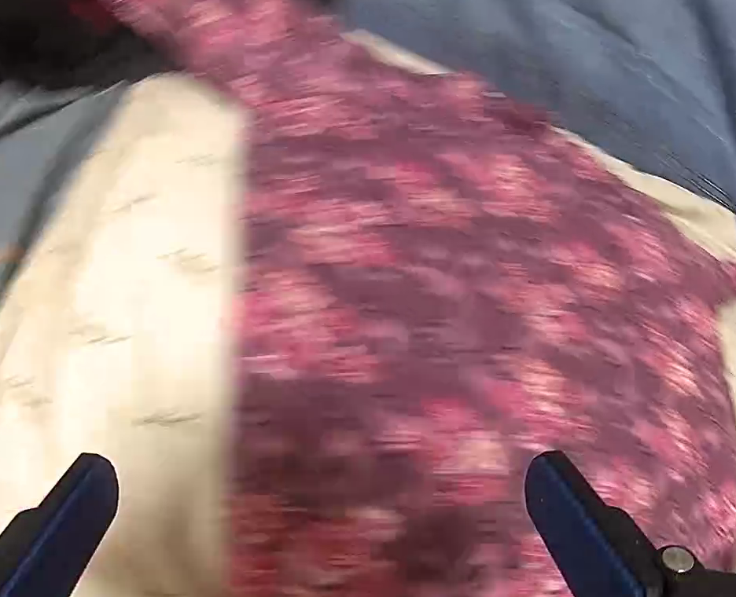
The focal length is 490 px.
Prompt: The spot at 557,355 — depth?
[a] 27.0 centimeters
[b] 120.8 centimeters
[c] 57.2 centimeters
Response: [a]

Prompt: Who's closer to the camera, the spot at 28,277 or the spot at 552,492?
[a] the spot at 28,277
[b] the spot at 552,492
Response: [b]

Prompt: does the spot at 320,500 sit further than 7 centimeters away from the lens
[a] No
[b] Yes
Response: [b]

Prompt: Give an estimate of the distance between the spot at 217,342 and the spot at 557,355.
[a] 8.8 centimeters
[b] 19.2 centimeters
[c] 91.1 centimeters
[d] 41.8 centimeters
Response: [b]

